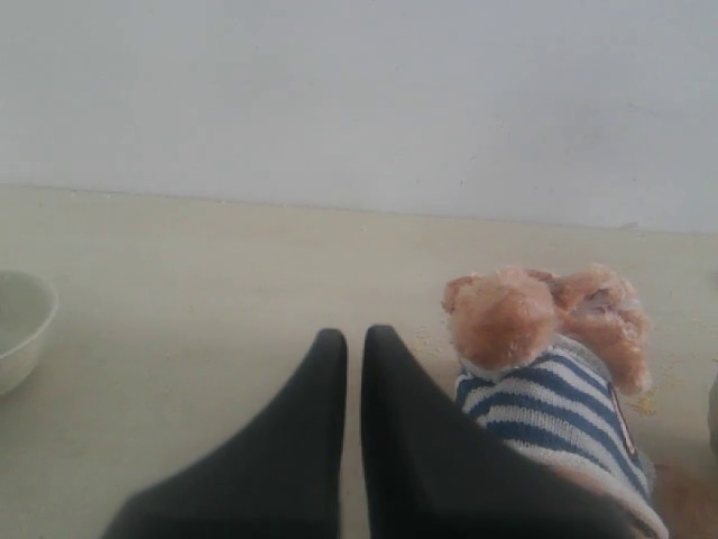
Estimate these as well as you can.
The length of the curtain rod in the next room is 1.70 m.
[request] Give the depth of the spot at (63, 113) relative to the camera.
[reply] about 647 mm
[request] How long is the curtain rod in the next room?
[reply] The curtain rod in the next room is 1.70 m long.
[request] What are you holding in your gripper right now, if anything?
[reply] Nothing
[request] From the camera's point of view, is the white bowl at (17, 326) or the spot at (353, 514) farther away?
[reply] the white bowl at (17, 326)
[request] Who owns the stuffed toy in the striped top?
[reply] Can't tell from the photo
[request] How do the spot at (349, 492) and the spot at (26, 104) compare, which is closer to the camera?
[reply] the spot at (349, 492)
[request] I need to know which of the spot at (459, 449) and the spot at (215, 413) is farther from the camera.
[reply] the spot at (215, 413)
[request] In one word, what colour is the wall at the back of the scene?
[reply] White
